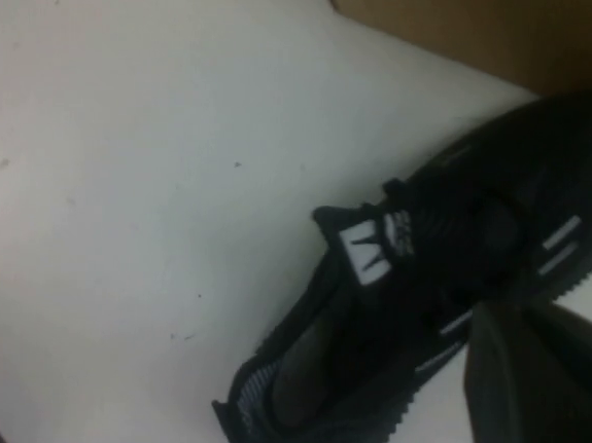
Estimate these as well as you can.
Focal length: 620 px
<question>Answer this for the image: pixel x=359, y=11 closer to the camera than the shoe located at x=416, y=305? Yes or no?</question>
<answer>no</answer>
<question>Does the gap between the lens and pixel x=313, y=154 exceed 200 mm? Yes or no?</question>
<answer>yes</answer>
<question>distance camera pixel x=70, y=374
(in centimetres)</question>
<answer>approximately 41.1 cm</answer>
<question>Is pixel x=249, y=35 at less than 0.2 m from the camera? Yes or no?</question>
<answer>no</answer>
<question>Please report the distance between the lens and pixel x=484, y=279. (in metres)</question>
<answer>approximately 0.314 m</answer>
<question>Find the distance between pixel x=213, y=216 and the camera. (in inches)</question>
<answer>approximately 16.7 in</answer>
